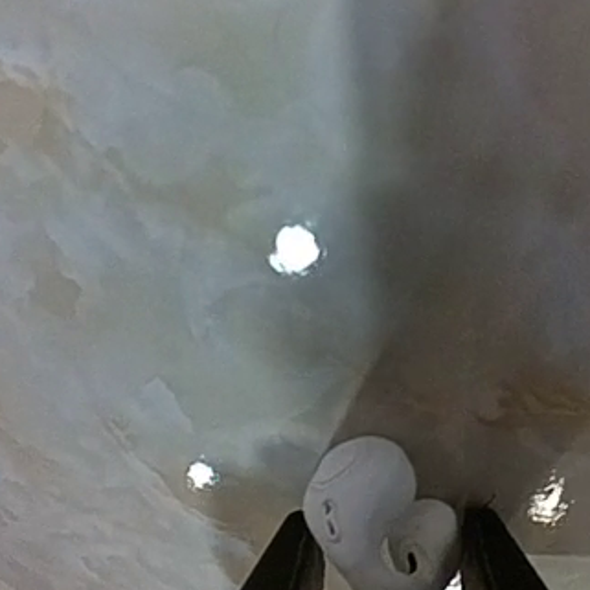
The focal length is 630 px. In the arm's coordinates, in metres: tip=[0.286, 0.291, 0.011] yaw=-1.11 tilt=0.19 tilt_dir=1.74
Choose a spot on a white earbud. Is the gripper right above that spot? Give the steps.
White earbud: at (390, 539)
Spot straight below the gripper: (390, 537)
Error right in the picture ≈ 0.001 m
Error up in the picture ≈ 0.007 m
Picture right, in the arm's axes = (cos(yaw), sin(yaw)) = (cos(-1.11), sin(-1.11)) = (0.445, -0.896)
Picture up, in the arm's axes = (-sin(yaw), cos(yaw)) = (0.896, 0.445)
Move = error right × picture right + error up × picture up = 0.001 × (0.445, -0.896) + 0.007 × (0.896, 0.445) = (0.007, 0.002) m
New position = tip + move = (0.286, 0.291) + (0.007, 0.002) = (0.293, 0.293) m
Distance to move = √(0.007² + 0.002²) = 0.007 m
Lined up (within 0.02 m)? 0.007 < 0.02, so yes
